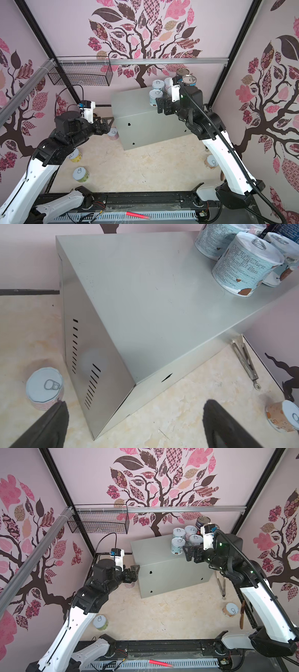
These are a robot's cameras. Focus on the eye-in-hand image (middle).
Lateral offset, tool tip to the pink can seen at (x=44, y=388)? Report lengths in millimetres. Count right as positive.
-193
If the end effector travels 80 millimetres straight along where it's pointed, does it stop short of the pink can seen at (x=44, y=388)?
Yes
